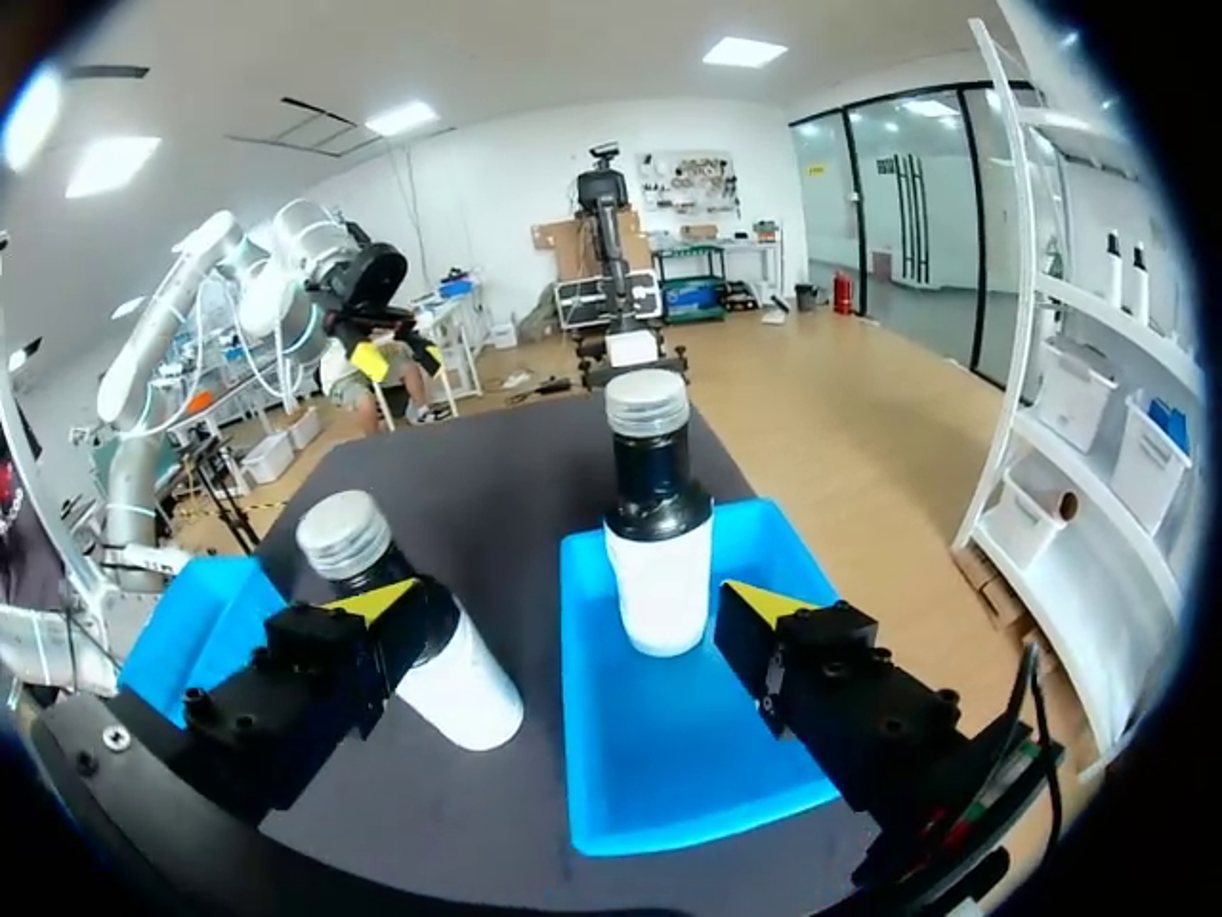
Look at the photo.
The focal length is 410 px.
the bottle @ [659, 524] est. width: 0.057 metres
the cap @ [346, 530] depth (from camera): 0.136 metres
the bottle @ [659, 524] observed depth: 0.207 metres
